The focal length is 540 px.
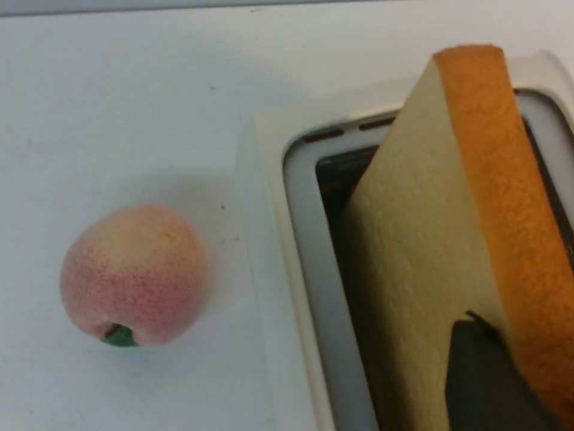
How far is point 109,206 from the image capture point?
350mm

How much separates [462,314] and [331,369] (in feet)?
0.110

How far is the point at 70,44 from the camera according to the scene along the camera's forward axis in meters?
0.400

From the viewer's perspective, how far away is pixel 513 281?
0.303ft

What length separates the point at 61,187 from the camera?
0.357m

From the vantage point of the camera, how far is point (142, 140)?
368 mm

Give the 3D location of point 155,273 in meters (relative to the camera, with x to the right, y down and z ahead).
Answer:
(-0.066, 0.029, 0.274)

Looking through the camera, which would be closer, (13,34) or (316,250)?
(316,250)

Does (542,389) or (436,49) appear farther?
(436,49)

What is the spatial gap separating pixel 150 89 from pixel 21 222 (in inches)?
4.78

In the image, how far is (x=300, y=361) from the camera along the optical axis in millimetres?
123

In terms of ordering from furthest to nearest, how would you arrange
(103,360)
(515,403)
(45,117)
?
1. (45,117)
2. (103,360)
3. (515,403)

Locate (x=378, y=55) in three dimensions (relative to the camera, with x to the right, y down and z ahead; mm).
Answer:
(68, -119, 400)

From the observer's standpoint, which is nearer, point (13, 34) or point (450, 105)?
point (450, 105)

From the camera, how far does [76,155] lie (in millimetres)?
365

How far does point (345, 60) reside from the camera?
1.306 feet

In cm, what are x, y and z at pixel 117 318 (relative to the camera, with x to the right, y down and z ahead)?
(-8.4, 5.1, 27.3)

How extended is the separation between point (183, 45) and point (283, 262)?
0.306 m

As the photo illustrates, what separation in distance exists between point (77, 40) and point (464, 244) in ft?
1.230

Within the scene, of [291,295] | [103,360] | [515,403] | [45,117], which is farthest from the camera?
[45,117]

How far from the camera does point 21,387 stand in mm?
306

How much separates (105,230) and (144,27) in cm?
19.8

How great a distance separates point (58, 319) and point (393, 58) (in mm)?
286
